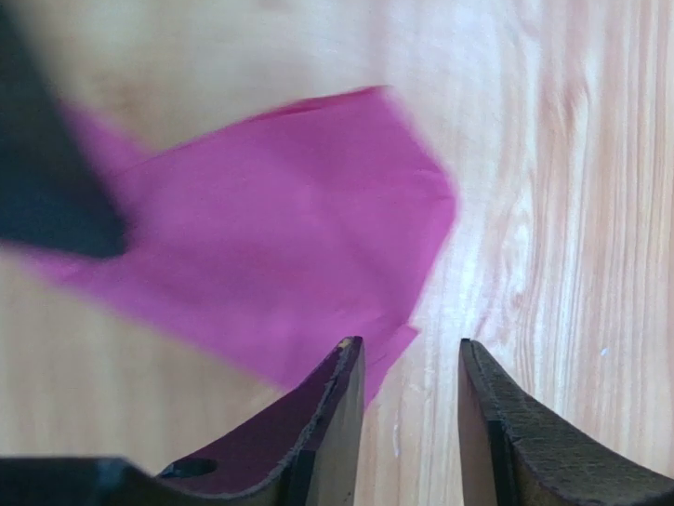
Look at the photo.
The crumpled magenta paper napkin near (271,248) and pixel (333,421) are 11 cm apart.
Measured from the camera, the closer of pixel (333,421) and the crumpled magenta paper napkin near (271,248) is pixel (333,421).
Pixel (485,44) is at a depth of 20 cm.
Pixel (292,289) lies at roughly 20 cm from the camera.
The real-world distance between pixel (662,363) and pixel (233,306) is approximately 16 cm.
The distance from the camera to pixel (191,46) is 19 cm.
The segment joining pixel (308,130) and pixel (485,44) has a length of 6 cm.
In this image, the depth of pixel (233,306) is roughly 20 cm.
